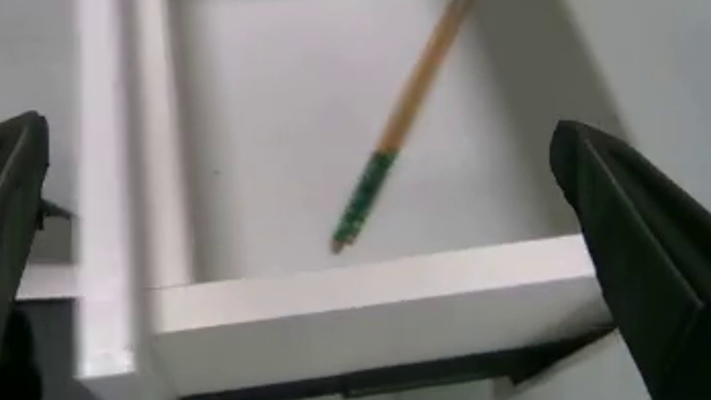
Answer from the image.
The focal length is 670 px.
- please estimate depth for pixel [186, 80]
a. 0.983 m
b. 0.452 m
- b. 0.452 m
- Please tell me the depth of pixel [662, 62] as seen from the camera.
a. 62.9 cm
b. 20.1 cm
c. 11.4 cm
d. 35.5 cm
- b. 20.1 cm
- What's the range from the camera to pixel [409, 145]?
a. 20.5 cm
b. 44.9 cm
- b. 44.9 cm
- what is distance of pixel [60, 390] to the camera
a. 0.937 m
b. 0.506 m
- b. 0.506 m
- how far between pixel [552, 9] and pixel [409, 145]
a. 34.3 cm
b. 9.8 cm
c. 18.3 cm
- c. 18.3 cm
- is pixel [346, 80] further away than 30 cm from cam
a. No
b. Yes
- b. Yes
